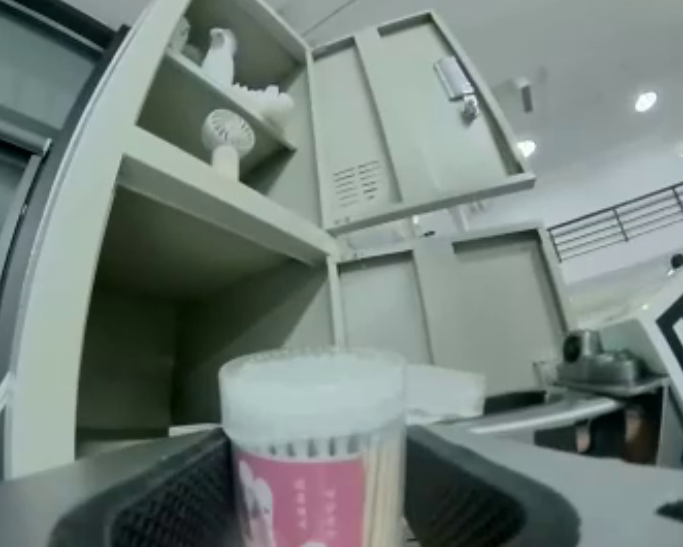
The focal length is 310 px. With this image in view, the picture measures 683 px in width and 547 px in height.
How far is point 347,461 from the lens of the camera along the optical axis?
6.7cm

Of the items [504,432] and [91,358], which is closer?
[504,432]

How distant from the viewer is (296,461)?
0.065 m

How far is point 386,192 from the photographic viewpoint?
39.1cm

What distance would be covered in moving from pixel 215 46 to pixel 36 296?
51.9 cm

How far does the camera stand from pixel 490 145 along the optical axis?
1.217ft

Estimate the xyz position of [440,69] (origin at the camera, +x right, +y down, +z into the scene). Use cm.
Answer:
(15.9, -32.4, 43.7)

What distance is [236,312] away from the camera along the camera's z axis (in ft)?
1.592

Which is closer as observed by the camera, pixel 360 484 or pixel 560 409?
pixel 360 484

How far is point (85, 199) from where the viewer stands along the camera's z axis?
0.495 feet

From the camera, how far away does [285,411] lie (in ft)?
0.216

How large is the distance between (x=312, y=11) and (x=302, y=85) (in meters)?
1.305

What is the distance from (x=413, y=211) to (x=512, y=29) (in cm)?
213.3

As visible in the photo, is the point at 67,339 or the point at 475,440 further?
the point at 67,339

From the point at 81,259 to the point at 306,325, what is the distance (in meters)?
0.278

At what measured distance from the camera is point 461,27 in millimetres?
1543

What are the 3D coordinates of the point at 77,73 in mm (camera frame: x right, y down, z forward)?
(-1082, -854, 916)
